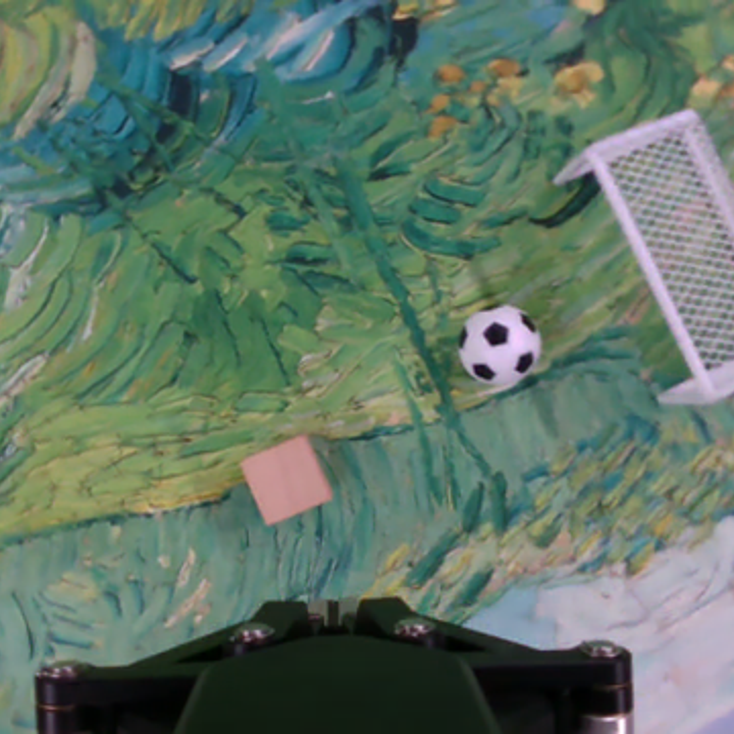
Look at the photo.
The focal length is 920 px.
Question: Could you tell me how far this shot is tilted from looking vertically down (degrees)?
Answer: 3 deg

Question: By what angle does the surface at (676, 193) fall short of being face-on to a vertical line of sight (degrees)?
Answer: 3 deg

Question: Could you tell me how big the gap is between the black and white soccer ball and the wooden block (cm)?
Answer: 7.5 cm

